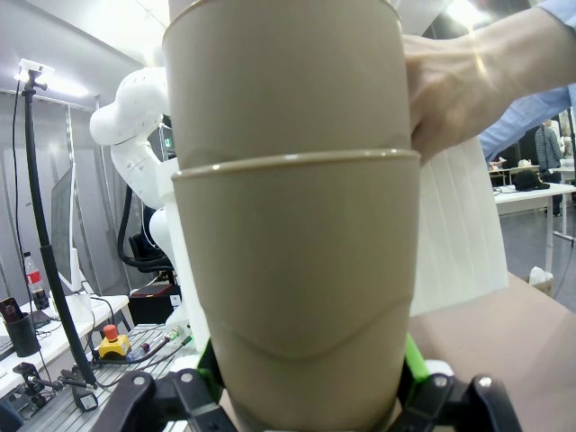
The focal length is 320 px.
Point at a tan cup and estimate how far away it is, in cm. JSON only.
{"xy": [301, 240], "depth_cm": 6.7}
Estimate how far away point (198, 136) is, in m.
0.073
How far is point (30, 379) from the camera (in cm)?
50.9
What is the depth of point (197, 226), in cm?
7.7
